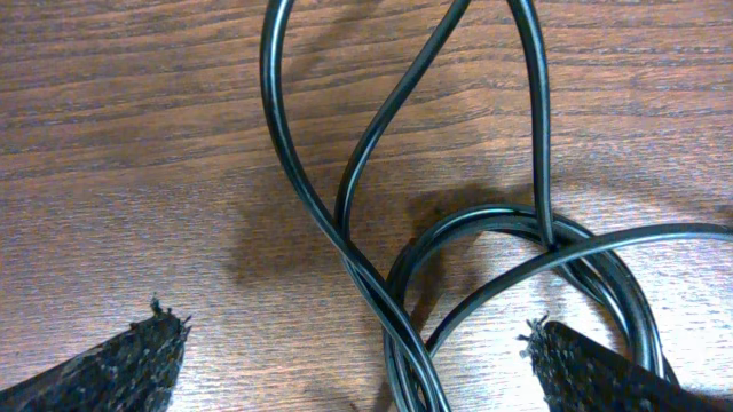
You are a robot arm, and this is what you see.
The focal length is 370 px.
How far into the scene is pixel x=313, y=277, counting from the camera, in cm?

11.4cm

How far into the scene is pixel x=54, y=25, counting from the camera, in cm?

10.6cm

How far into the scene is pixel x=181, y=163, counting from the camera, in cm?

11.0cm

How far into the scene is pixel x=662, y=115, counting from the camera, in cm?

10.7cm

How far into the scene is pixel x=299, y=49, counting from the camera, in cm?

10.6cm

How far into the scene is pixel x=50, y=251, counting from the camera, in cm?

11.4cm

Is pixel x=96, y=123 less than 7.4cm from the camera? Reply YES or NO.

NO

Straight-line distance, pixel x=50, y=251 to pixel x=96, y=123, in cm?

4.3cm

